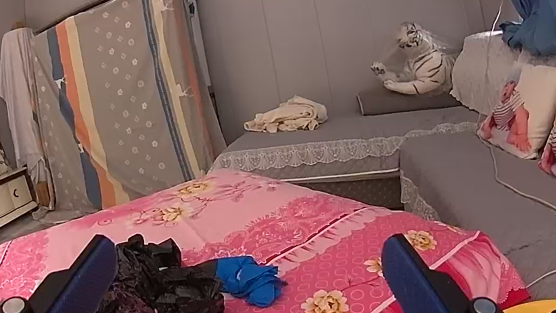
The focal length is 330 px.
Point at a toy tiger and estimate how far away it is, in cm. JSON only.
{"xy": [427, 68], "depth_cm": 196.4}
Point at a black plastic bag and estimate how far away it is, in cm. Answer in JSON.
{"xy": [153, 293], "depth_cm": 29.3}
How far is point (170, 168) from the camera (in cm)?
225.6
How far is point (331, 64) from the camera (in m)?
2.356
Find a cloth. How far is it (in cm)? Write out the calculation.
Location: (297, 114)
Edge pixels: (255, 116), (326, 111)
Size in the image = √((326 - 255)² + (116 - 111)²) = 71 px
Actual size ≈ 46.2 cm
Depth = focal length · actual size / size in the image = 330 · 46.2 / 71 = 214.7 cm
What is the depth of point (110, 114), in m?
2.291
